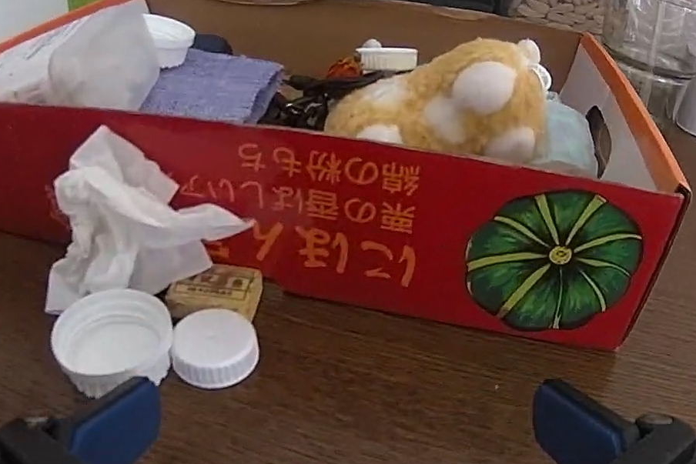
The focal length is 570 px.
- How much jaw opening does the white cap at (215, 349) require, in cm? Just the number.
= 2.8
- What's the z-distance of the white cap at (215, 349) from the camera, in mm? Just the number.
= 181
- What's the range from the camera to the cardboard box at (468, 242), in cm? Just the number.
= 18.5
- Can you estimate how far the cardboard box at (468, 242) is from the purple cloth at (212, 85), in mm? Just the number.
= 150
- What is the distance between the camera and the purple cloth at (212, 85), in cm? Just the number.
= 26.1
